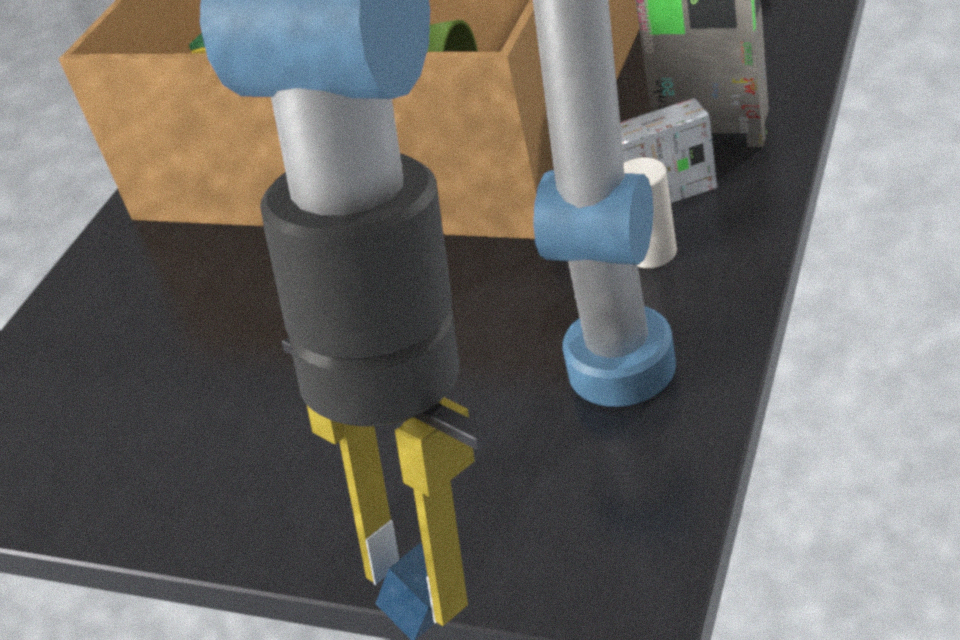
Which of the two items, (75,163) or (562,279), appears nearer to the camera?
(562,279)

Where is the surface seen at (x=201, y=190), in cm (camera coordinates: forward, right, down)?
(118.6, -24.4, -11.3)

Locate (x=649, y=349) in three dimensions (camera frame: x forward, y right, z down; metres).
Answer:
(0.924, 0.116, 0.020)

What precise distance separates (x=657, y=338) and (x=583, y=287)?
0.246ft

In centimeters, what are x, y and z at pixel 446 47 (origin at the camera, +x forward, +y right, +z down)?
(126.1, -3.1, -25.3)

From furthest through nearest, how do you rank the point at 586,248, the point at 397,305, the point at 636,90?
the point at 636,90 → the point at 586,248 → the point at 397,305

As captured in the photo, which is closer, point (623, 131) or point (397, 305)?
point (397, 305)

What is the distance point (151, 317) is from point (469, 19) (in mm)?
484

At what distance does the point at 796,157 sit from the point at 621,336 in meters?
0.295

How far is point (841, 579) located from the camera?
178.9cm

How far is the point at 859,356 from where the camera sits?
2086 mm

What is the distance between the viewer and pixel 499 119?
1028mm

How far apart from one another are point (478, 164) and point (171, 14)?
38.5 cm

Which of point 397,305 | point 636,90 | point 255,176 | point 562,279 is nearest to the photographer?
point 397,305

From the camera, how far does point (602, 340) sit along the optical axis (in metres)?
0.916

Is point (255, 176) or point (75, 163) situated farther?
point (75, 163)

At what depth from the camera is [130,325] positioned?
3.677ft

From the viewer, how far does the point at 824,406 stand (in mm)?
2024

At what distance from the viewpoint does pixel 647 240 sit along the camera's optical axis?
2.885 feet

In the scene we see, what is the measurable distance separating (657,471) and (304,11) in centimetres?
50.4

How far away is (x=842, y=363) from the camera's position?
208.2cm

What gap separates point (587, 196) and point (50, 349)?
1.685 ft

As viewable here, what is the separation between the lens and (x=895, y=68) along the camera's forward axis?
104.23 inches
